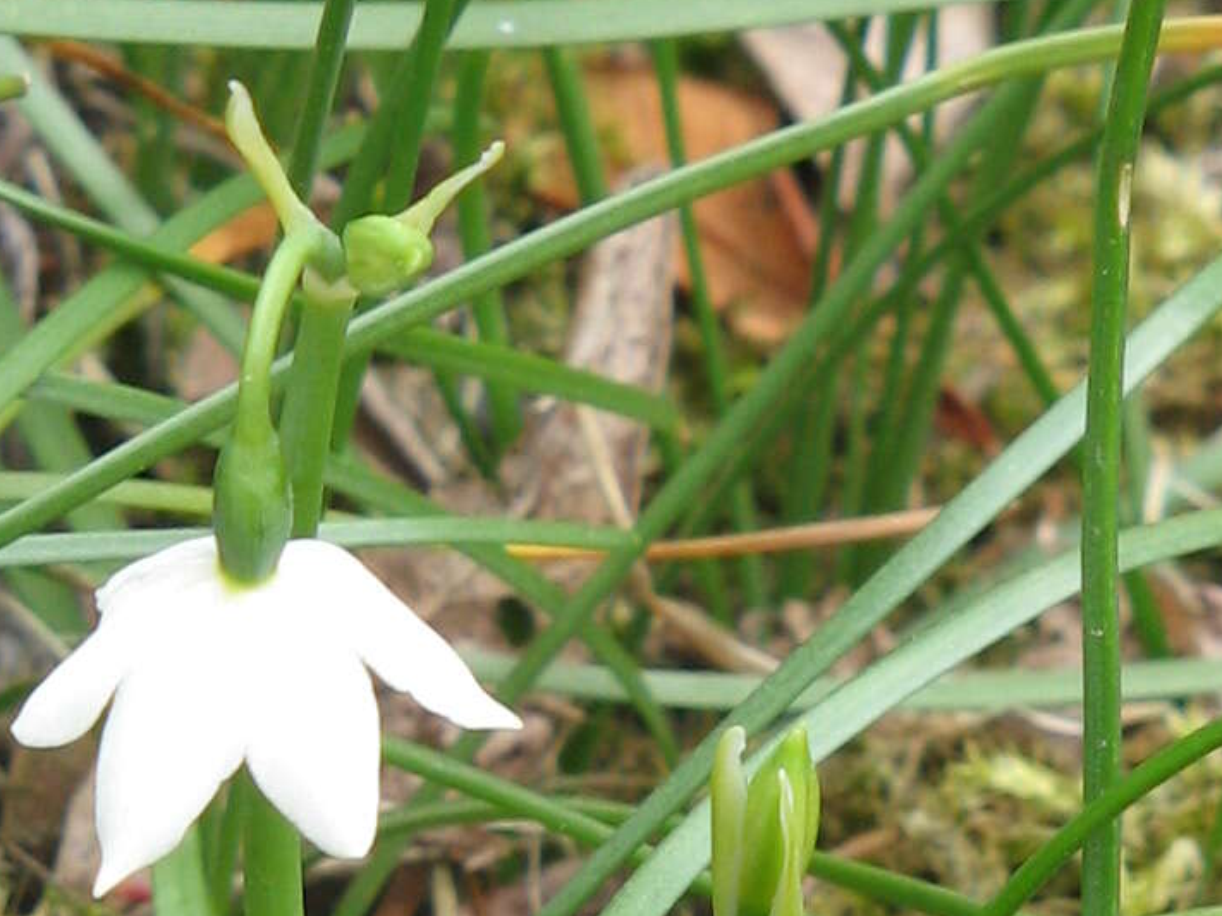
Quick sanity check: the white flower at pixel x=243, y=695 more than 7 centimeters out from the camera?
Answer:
yes
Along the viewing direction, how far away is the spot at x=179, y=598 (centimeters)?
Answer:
Around 14.6 centimeters.
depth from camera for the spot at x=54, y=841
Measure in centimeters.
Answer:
21.0 centimeters or so.
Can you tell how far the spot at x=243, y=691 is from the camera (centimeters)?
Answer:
It's roughly 14.3 centimeters from the lens.
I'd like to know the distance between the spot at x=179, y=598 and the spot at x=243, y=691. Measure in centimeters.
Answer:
My estimate is 0.5 centimeters.
